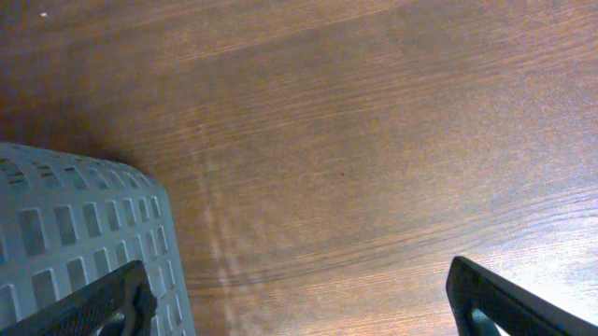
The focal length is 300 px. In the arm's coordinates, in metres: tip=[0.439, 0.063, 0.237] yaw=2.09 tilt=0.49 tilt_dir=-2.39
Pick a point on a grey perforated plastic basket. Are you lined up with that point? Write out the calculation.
Grey perforated plastic basket: at (86, 217)
Where the gripper would land: (327, 204)
Gap right in the image ≈ -0.165 m
Gap up in the image ≈ 0.001 m
Image right, in the arm's axes = (cos(yaw), sin(yaw)) = (cos(2.09), sin(2.09)) = (-0.496, 0.868)
Image up, in the arm's axes = (-sin(yaw), cos(yaw)) = (-0.868, -0.496)
Move = gap right × image right + gap up × image up = -0.165 × (-0.496, 0.868) + 0.001 × (-0.868, -0.496) = (0.081, -0.144) m
Target = tip + move = (0.439, 0.063) + (0.081, -0.144) = (0.520, -0.081) m
Distance to move = √(0.081² + (-0.144)²) = 0.165 m
Lined up (within 0.02 m)? 0.165 ≥ 0.02, so no
